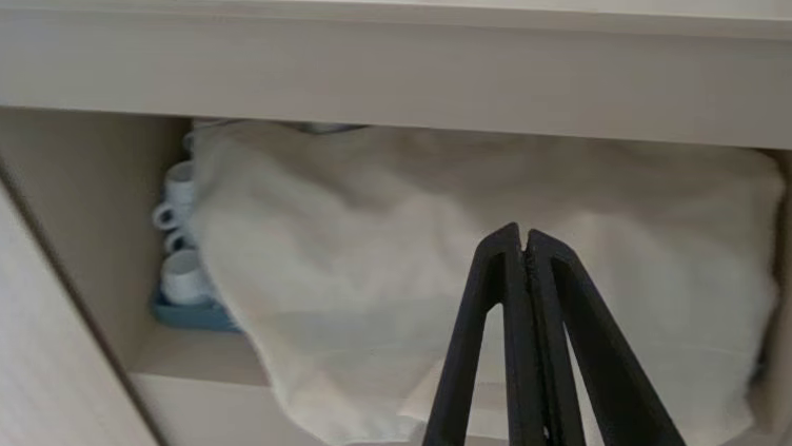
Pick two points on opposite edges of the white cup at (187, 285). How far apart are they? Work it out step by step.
Real span ≈ 7.2 cm
Endpoints: (187, 250), (187, 305)
Apparent span = 305 − 250 = 55 px
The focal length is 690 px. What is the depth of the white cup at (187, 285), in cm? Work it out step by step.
Distance = focal length × real span ÷ apparent span = 690 × 7.2 ÷ 55 = 90.3 cm
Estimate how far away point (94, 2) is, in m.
0.516
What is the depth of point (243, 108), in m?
0.568
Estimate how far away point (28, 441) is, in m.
1.014
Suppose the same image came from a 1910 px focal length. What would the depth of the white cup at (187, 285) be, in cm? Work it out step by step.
Distance = focal length × real span ÷ apparent span = 1910 × 7.2 ÷ 55 = 250.0 cm
